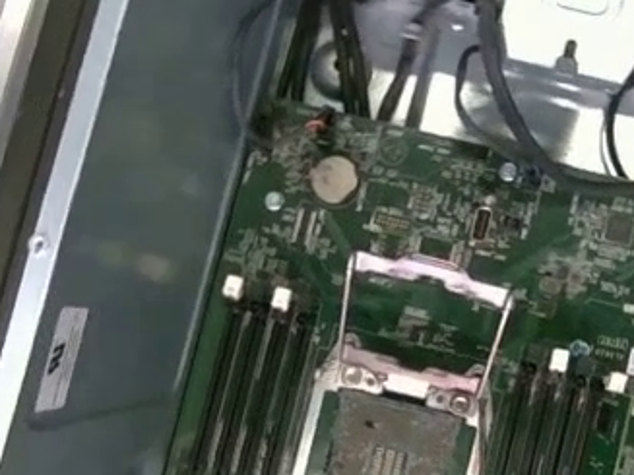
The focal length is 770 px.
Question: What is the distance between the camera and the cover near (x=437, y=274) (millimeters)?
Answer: About 274mm

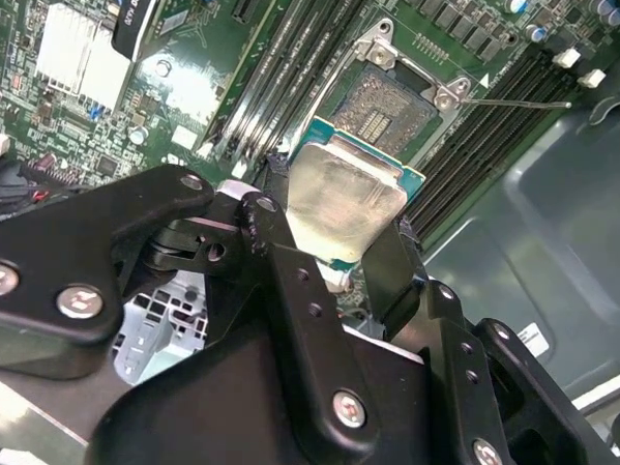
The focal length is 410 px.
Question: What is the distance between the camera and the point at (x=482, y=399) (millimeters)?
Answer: About 80mm

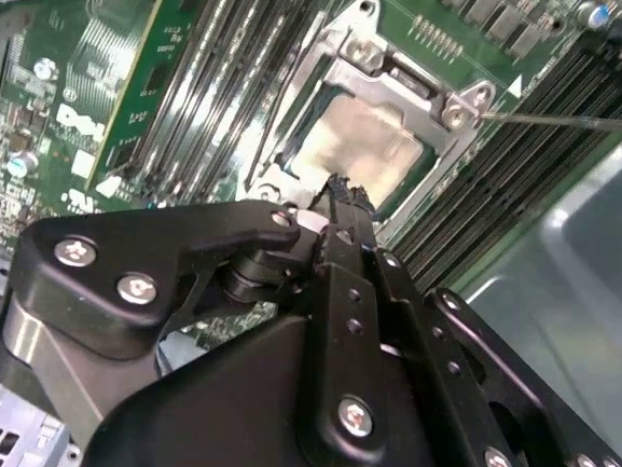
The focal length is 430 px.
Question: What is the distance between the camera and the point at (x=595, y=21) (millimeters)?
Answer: About 146mm

